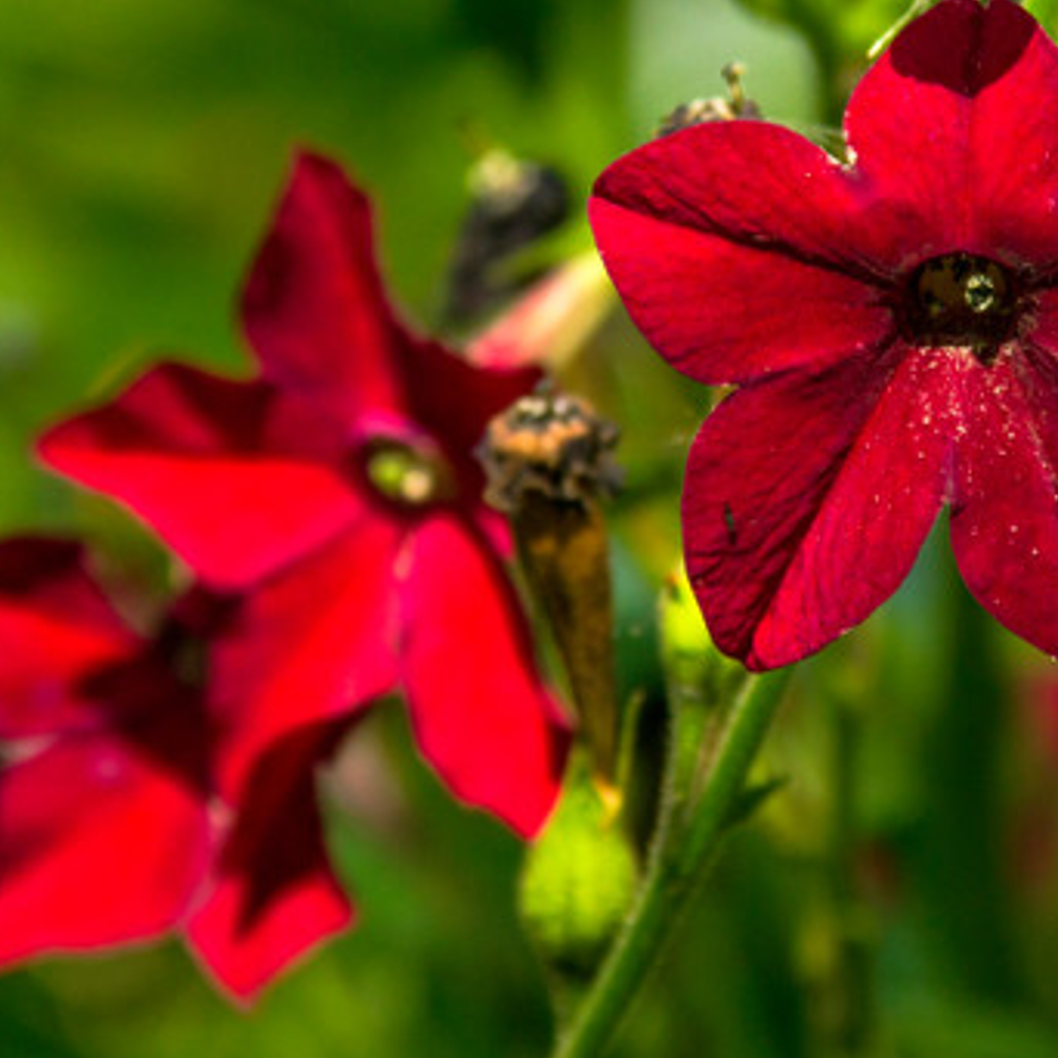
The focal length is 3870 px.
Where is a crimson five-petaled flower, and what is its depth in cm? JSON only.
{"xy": [957, 344], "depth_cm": 21.0}
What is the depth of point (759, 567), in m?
0.198
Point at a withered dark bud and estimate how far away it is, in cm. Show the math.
Pixel: (564, 546)
Endpoints: (539, 382), (607, 784)
Size in pixels = √((607 - 539)² + (784 - 382)²) = 408 px
Physical size ≈ 2.4 cm
Depth = focal length · physical size / size in pixels = 3870 · 2.4 / 408 = 22.8 cm
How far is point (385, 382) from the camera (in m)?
0.240
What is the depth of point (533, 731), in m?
0.229
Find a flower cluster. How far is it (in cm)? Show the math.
Pixel: (252, 632)
Endpoints: (78, 948), (369, 205)
Size in pixels = √((369 - 78)² + (948 - 205)²) = 798 px
Physical size ≈ 4.9 cm
Depth = focal length · physical size / size in pixels = 3870 · 4.9 / 798 = 23.8 cm
